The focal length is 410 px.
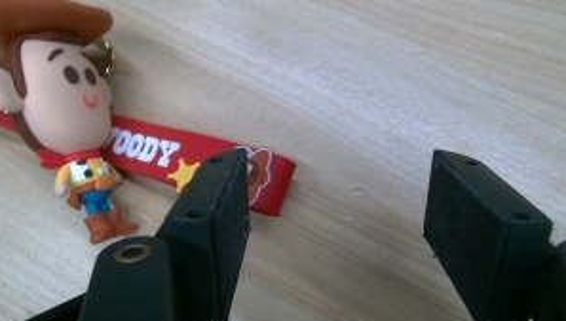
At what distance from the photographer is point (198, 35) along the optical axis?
0.478 feet

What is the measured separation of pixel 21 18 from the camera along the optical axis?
10.9cm

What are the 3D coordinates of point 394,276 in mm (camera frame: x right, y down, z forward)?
(32, 33, 117)

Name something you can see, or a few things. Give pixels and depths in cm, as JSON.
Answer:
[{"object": "red strap", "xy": [150, 154], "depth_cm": 12.6}, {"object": "cowboy-figure keychain", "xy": [59, 111], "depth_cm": 11.3}]

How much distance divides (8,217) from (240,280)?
0.252 feet

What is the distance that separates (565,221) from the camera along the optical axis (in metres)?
0.116

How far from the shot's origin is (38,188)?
13.5 cm

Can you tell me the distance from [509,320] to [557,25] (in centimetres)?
10.9

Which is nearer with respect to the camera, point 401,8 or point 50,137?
point 50,137

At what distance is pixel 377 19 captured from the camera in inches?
5.53

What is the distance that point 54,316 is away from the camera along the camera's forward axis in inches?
2.63

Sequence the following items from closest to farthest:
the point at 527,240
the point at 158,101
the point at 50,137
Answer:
1. the point at 527,240
2. the point at 50,137
3. the point at 158,101

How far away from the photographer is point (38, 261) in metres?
0.129

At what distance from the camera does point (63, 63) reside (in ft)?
0.377

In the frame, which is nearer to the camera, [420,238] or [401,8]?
[420,238]

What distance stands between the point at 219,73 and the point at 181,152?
0.033 metres

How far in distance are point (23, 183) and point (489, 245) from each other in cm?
13.7

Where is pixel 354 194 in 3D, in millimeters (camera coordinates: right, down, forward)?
(22, 10, 125)
